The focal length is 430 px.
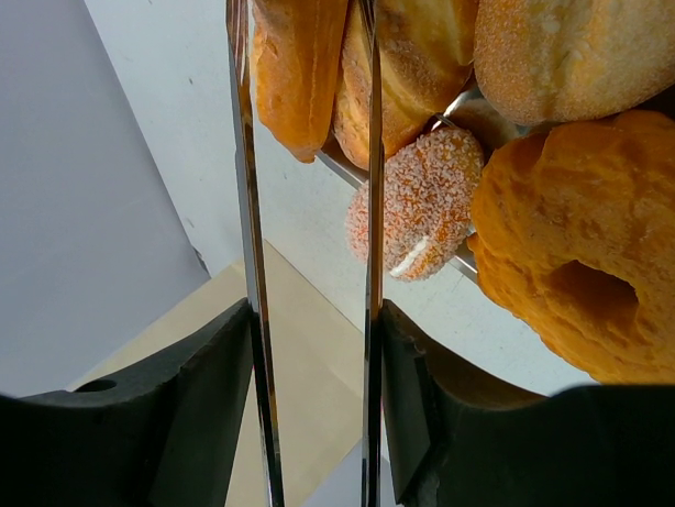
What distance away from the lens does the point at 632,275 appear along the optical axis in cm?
13.5

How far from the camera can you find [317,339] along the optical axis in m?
0.515

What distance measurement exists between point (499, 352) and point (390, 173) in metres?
0.186

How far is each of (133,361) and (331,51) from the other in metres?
0.429

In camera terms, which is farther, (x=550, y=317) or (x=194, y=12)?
(x=194, y=12)

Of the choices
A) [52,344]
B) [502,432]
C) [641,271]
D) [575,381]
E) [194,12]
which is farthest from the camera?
[52,344]

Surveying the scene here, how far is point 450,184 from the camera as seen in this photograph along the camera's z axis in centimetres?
20.3

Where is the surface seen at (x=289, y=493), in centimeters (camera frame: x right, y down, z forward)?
(-4.9, 24.4, 43.2)

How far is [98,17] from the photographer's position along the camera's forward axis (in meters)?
0.508

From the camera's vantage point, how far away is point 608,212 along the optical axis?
0.425 ft

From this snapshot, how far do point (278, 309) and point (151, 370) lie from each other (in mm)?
450

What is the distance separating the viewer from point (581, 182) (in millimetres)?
133

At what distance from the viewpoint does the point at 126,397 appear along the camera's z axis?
2.45 inches

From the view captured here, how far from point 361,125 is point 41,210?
649 mm

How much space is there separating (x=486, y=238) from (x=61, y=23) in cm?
58.8

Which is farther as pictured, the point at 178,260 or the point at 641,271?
the point at 178,260

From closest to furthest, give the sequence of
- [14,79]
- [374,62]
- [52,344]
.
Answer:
1. [374,62]
2. [14,79]
3. [52,344]

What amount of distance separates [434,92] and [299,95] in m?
0.063

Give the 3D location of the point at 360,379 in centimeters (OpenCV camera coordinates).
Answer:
(2.6, 14.6, 49.7)

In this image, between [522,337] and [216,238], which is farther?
[216,238]

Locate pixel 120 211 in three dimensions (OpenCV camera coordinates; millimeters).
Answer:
(-403, -77, 792)

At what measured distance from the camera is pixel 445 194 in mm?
205

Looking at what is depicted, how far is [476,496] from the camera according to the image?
5.7 centimetres
